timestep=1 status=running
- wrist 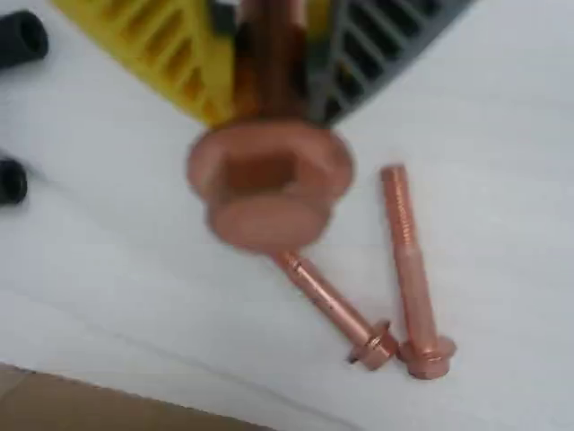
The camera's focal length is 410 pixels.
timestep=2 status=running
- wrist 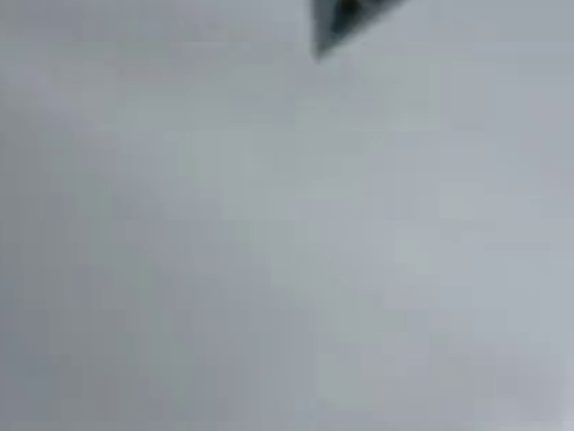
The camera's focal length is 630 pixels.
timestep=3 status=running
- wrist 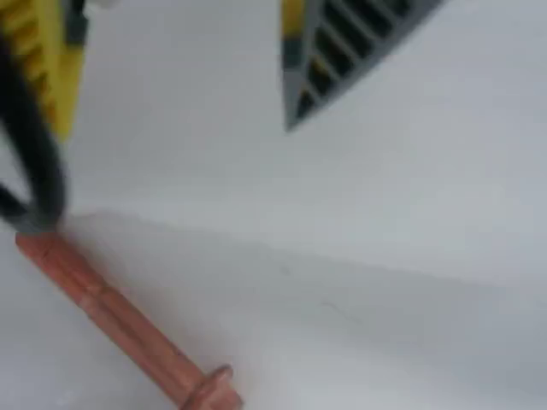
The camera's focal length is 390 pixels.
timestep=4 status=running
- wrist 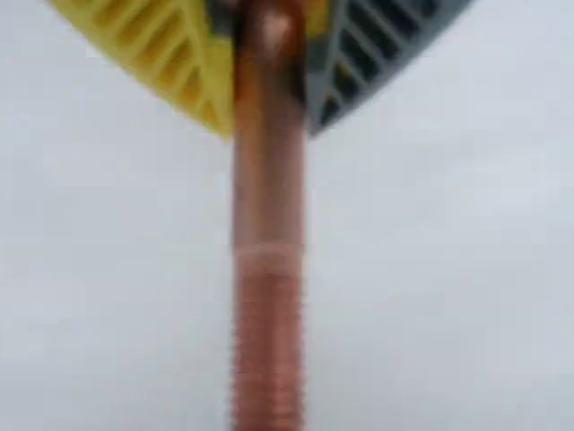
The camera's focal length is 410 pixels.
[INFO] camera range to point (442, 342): 213 millimetres
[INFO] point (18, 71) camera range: 184 millimetres
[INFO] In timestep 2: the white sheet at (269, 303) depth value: 202 millimetres
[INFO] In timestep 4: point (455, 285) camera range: 205 millimetres
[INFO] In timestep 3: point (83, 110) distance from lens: 194 millimetres
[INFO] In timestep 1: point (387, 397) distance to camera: 223 millimetres
